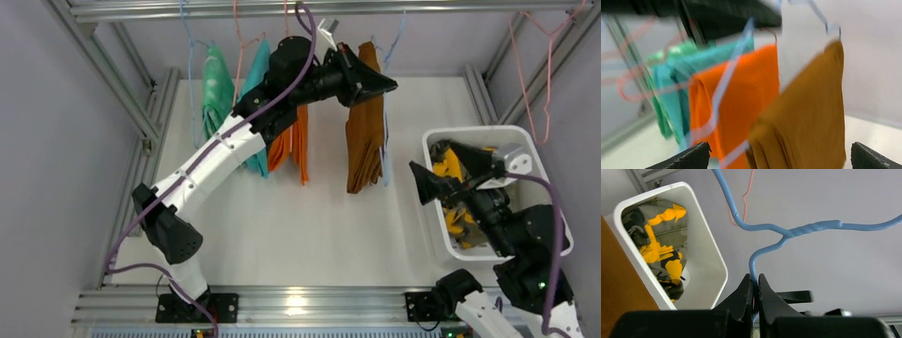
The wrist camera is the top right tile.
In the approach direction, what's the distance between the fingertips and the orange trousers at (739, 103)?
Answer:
25.1 centimetres.
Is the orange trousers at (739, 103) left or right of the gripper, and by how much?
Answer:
8.7 centimetres to the left.
